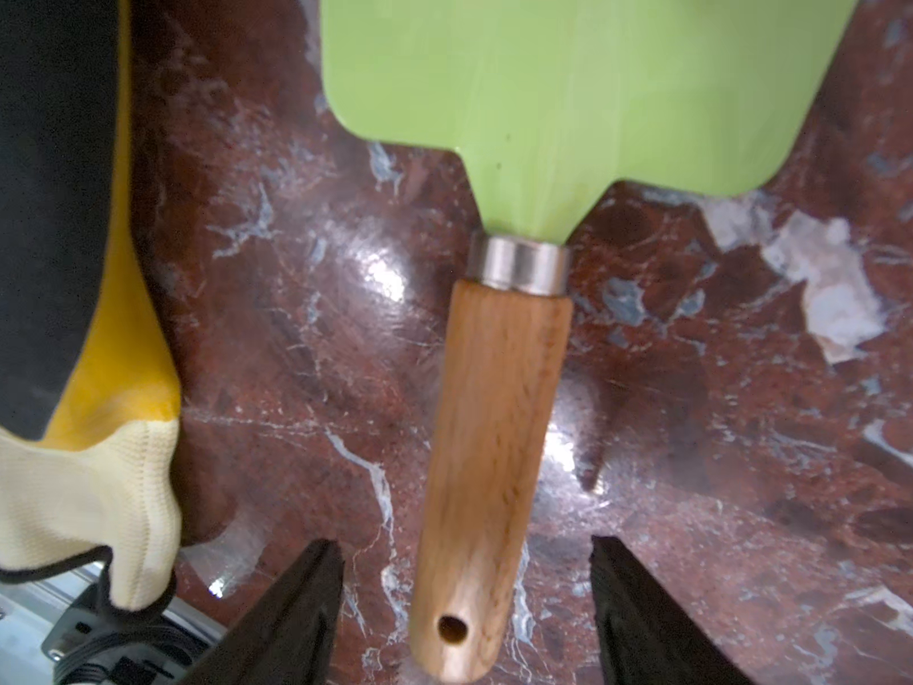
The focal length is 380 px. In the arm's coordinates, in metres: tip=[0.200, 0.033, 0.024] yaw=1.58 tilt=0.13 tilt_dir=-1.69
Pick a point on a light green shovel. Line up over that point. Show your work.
Light green shovel: at (569, 89)
Where the gripper would land: (463, 557)
Gap right in the image ≈ 0.016 m
Gap up in the image ≈ 0.094 m
Image right, in the arm's axes = (cos(yaw), sin(yaw)) = (cos(1.58), sin(1.58)) = (-0.009, 1.000)
Image up, in the arm's axes = (-sin(yaw), cos(yaw)) = (-1.000, -0.009)
Move = gap right × image right + gap up × image up = 0.016 × (-0.009, 1.000) + 0.094 × (-1.000, -0.009) = (-0.094, 0.015) m
Goal = tip + move = (0.200, 0.033) + (-0.094, 0.015) = (0.106, 0.048) m
Distance to move = √((-0.094)² + 0.015²) = 0.095 m
Lined up already (within 0.02 m)? 0.095 ≥ 0.02, so no
